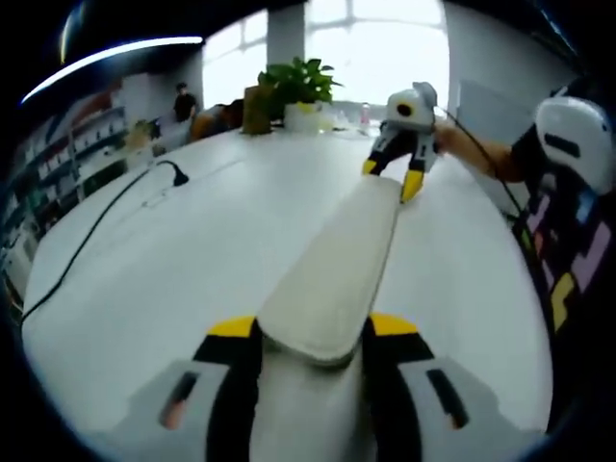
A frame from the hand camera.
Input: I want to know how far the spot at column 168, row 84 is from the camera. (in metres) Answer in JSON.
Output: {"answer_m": 2.711}
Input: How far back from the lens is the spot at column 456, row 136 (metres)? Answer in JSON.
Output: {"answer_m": 0.271}
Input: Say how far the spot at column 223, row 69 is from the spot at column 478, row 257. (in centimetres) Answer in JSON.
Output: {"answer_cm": 407.9}
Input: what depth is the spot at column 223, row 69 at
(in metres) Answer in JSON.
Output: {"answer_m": 2.476}
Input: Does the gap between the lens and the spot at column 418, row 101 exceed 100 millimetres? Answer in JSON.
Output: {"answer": true}
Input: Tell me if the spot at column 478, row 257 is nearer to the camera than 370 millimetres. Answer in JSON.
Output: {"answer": true}
